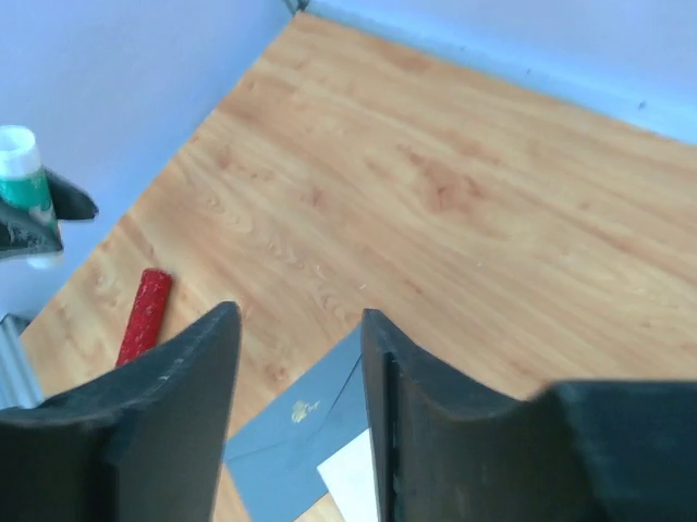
- additional distance the spot at x=408, y=319 beyond the spot at x=204, y=495: 38 cm.
- the spot at x=205, y=212 depth (from camera): 67 cm.
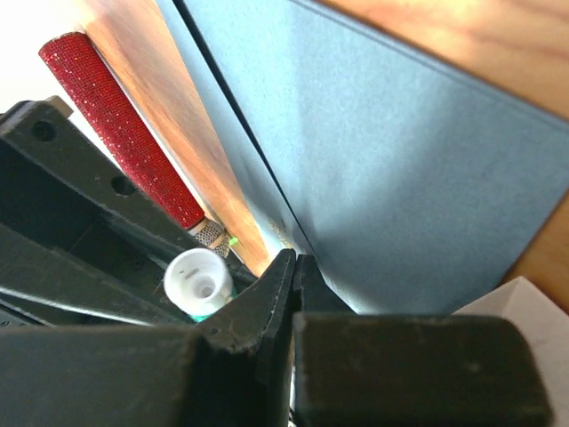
- additional distance the spot at x=282, y=162 beyond the spot at x=540, y=303: 7 cm.
- the spot at x=256, y=170 depth (from camera): 15 cm.
